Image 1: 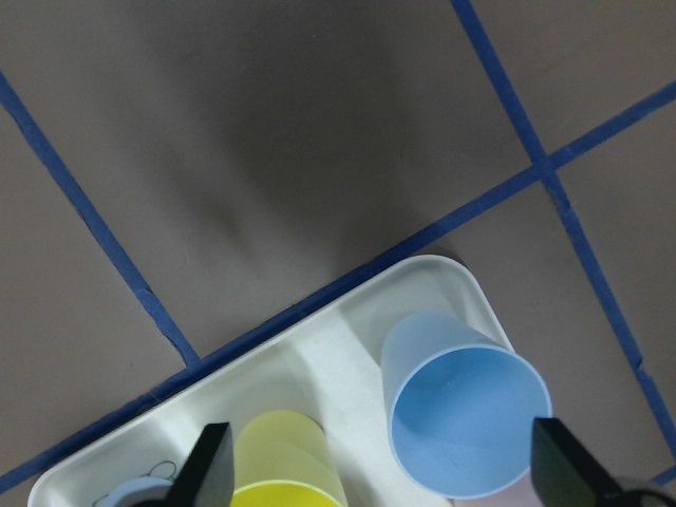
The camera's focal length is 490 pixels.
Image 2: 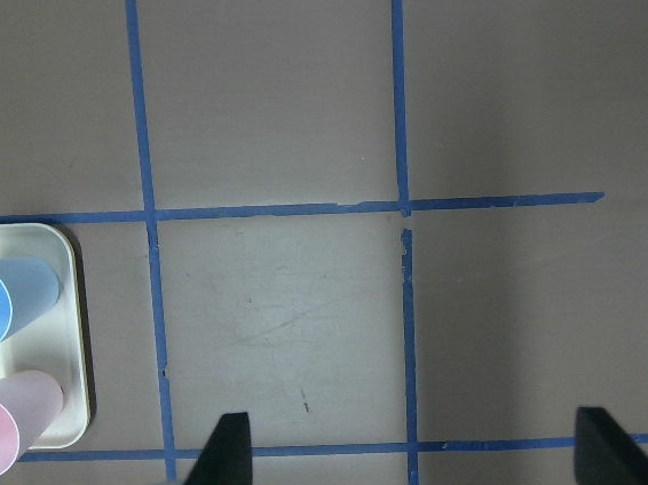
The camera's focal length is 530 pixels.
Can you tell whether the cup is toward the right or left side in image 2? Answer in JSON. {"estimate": "left"}
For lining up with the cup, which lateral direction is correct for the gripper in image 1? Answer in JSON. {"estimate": "right"}
